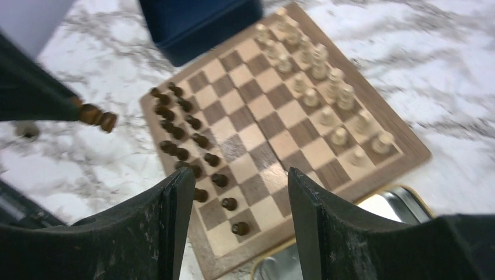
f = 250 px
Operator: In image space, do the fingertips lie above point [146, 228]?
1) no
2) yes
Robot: 2
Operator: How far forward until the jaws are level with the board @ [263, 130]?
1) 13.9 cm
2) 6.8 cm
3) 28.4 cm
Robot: 1
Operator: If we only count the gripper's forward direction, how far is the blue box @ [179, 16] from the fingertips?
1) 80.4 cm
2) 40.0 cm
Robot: 2
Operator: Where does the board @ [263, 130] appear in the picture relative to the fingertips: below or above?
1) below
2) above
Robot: 2
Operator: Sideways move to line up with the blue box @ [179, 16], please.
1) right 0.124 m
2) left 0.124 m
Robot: 2
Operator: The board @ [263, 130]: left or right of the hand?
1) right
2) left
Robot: 1
